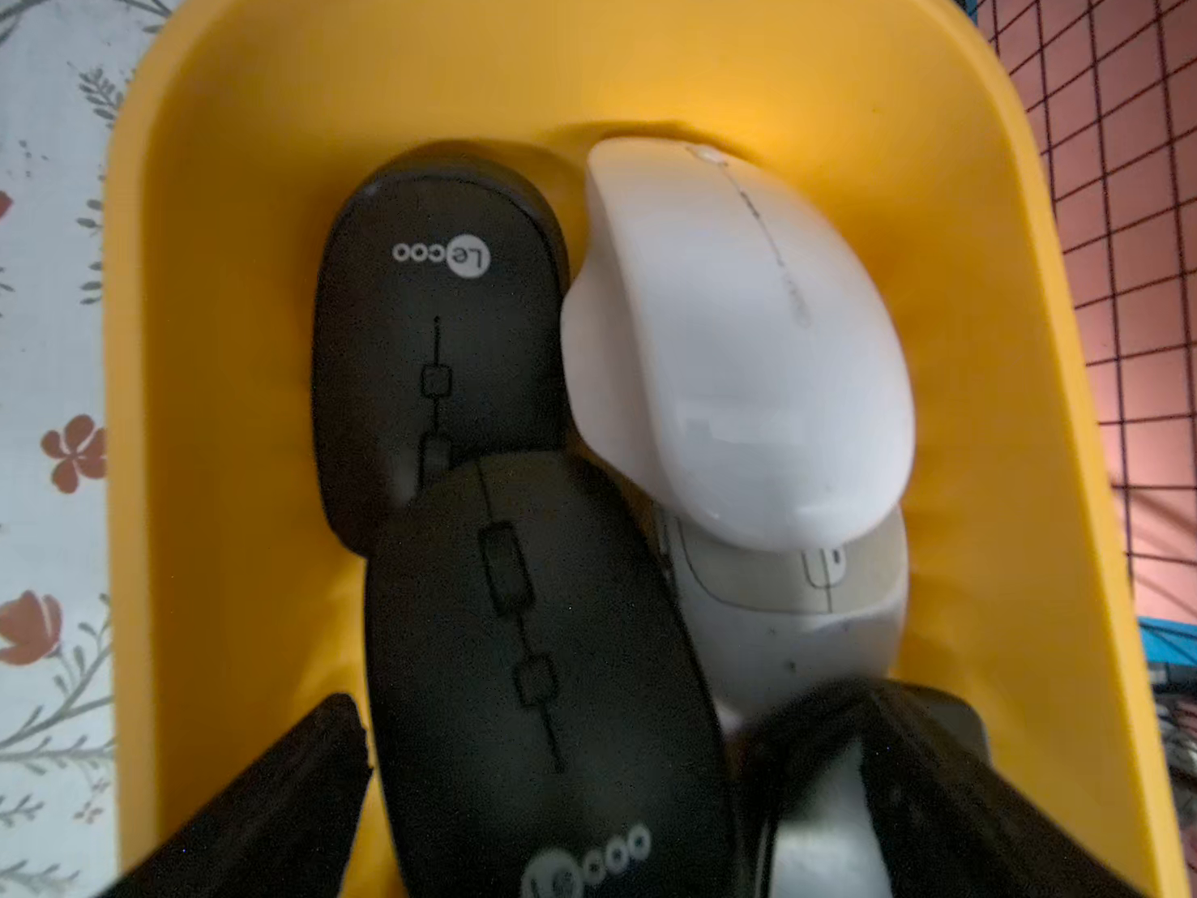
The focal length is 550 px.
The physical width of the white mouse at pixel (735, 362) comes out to 71 mm.
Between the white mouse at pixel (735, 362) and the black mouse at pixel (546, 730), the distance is 65 mm.
